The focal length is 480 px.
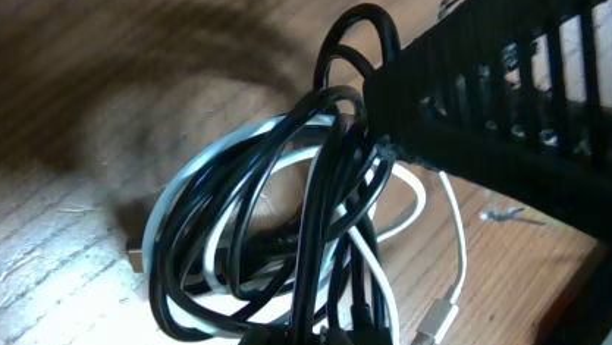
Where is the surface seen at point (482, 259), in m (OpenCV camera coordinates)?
(0.090, 0.044, 0.244)

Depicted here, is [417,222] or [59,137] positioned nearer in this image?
[59,137]

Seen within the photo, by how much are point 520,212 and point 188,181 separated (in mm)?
199

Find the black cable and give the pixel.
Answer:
(210, 216)

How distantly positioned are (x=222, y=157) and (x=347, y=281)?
0.052m

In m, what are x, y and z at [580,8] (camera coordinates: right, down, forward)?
(0.039, -0.023, 0.068)

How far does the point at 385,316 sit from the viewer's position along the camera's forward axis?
14.1 centimetres

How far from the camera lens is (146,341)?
6.10 inches

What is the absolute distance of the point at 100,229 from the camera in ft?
0.467

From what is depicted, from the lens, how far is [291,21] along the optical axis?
16.6cm

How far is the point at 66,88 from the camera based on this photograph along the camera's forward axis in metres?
0.132

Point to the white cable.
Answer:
(463, 247)

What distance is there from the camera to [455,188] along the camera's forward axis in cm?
22.4

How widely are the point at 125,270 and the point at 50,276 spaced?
21 mm

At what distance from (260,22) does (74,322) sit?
0.112 meters

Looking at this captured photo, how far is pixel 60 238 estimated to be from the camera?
0.137 meters

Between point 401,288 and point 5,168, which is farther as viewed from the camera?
point 401,288

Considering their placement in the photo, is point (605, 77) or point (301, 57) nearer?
point (605, 77)

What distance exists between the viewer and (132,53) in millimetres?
140
